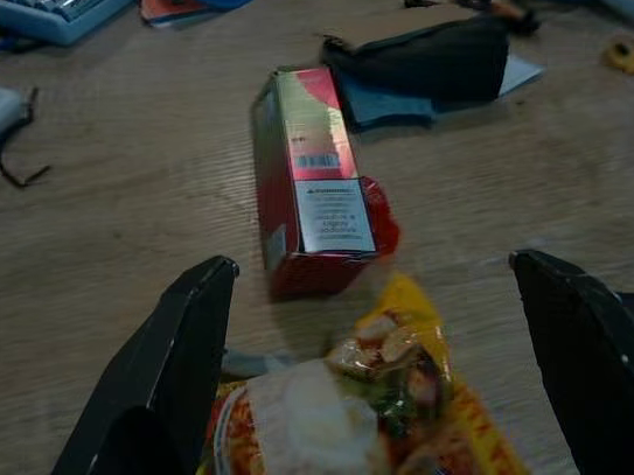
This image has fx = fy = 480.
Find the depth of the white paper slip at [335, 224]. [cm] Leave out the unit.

18.9

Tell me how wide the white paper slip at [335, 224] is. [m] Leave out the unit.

0.027

